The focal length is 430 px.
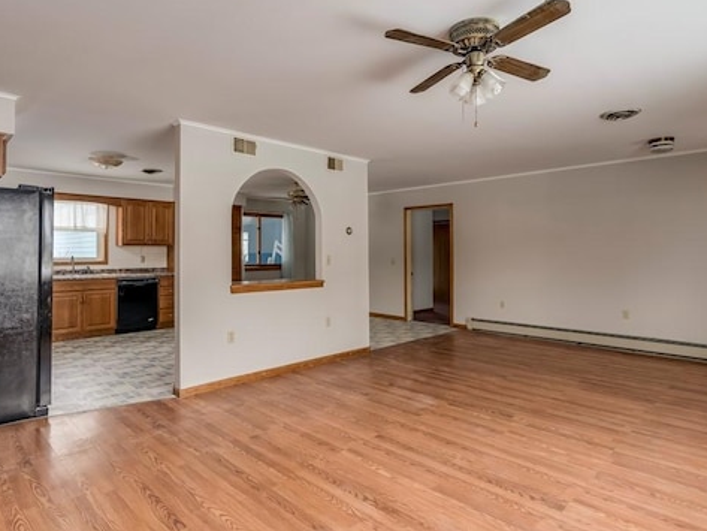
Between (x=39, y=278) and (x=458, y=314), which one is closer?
(x=39, y=278)

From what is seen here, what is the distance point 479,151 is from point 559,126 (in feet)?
3.64

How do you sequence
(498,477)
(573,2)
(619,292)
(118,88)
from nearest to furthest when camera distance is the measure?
(573,2), (498,477), (118,88), (619,292)

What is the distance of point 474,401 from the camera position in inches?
146

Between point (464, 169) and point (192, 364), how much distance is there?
4381 mm

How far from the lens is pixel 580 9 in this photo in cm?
205

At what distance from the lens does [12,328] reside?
3181 mm

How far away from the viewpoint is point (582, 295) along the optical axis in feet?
19.6

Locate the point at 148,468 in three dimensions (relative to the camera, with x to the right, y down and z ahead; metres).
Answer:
(-1.20, 1.19, 2.55)

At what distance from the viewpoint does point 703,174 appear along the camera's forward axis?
16.5 feet

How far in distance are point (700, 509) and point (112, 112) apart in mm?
4618

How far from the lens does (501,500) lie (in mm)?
2242

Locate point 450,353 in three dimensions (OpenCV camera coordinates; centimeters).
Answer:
(122, 110, 543)

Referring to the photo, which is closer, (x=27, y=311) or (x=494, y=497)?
(x=494, y=497)

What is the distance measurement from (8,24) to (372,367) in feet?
13.4

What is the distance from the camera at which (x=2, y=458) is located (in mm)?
2679

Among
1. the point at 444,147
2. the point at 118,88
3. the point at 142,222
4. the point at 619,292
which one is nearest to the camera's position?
the point at 118,88

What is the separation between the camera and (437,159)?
540 cm

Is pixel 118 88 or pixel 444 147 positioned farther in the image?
pixel 444 147

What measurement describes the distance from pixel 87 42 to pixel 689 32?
3267mm

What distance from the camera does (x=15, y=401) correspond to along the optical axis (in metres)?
3.22

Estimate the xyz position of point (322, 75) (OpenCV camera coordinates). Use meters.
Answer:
(-0.20, -1.24, 2.78)

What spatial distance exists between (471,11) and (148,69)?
197cm
